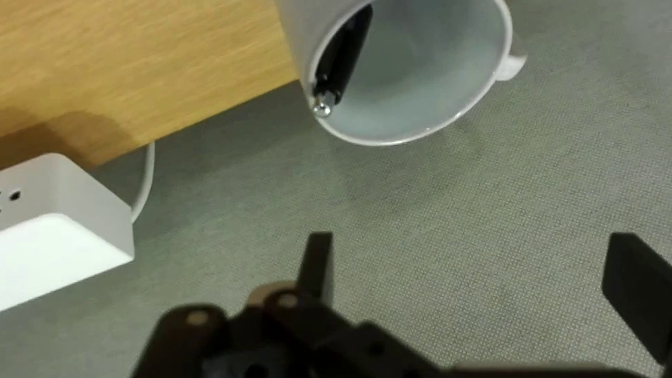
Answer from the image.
Question: Okay, the surface at (83, 212) versus the surface at (497, 258): which one's closer to the camera? Use a full sentence.
Answer: Of the surface at (83, 212) and the surface at (497, 258), the lower depth value goes to the surface at (83, 212).

Question: Camera-to-surface at (618, 326) range? Roughly is fine. Use a full sentence.
Answer: The distance from the camera to the surface at (618, 326) is 329 millimeters.

Question: The surface at (471, 196) is how far from the camera? Roughly is fine. Use a full sentence.
Answer: From where the picture was taken, the surface at (471, 196) is about 398 millimeters away.

Question: What's the camera's distance to the surface at (237, 218)? Roughly is fine. Use a full sentence.
Answer: From where the picture was taken, the surface at (237, 218) is about 442 millimeters away.

